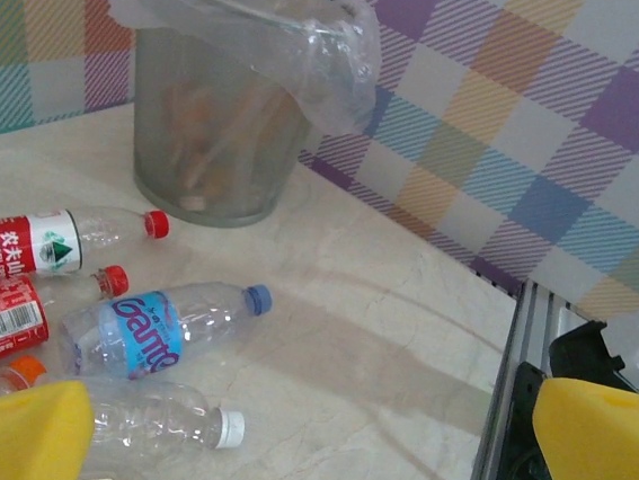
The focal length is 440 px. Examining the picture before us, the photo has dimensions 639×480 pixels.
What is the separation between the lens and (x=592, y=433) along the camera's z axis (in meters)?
0.078

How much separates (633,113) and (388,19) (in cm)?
37.3

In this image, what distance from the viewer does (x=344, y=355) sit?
0.501m

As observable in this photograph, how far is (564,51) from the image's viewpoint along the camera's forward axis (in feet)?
1.988

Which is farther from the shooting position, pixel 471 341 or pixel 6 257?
pixel 471 341

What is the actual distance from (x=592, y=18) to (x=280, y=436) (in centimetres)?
63.5

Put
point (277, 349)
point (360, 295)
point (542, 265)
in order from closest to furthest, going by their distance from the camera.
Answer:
point (277, 349) → point (360, 295) → point (542, 265)

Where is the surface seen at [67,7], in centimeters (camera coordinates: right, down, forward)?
(-34.3, -31.7, 58.6)

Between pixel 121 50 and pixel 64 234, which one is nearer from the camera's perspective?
pixel 64 234

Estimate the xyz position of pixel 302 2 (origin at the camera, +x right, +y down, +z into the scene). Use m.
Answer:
(-0.023, -0.320, 0.591)

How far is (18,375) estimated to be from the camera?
0.331m

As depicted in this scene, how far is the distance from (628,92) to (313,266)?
1.574 feet

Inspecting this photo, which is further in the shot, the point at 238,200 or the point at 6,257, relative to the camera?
the point at 238,200

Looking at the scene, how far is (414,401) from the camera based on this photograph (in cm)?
48.7

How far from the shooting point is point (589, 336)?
17.09 inches

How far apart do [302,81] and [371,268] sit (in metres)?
0.289

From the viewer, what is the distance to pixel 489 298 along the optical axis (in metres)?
0.681

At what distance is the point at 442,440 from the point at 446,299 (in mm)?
225

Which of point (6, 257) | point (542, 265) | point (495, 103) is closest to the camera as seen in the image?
point (6, 257)

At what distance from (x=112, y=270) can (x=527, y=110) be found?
0.603 metres

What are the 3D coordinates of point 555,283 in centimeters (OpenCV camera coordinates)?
(39.5, 7.3, 74.8)

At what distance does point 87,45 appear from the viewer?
0.643 metres

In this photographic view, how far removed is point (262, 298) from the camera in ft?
1.516
